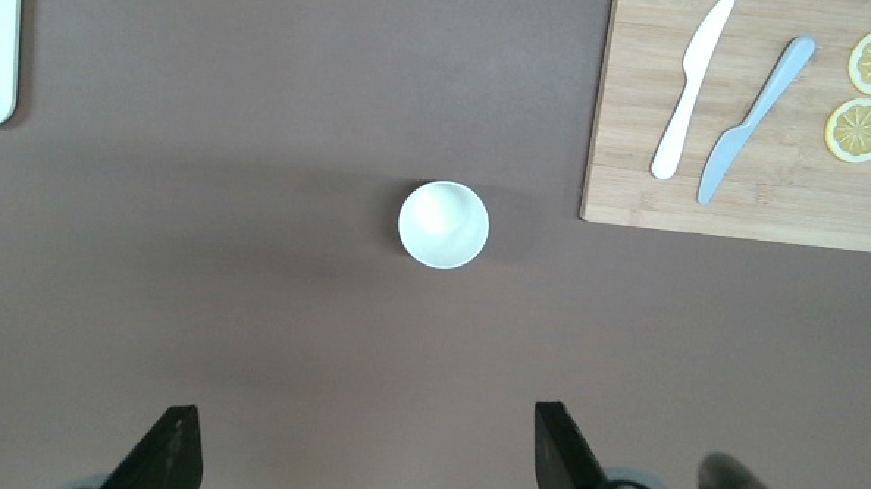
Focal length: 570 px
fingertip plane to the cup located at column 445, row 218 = 38.9 centimeters
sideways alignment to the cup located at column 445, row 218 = Right by 5.5 centimeters
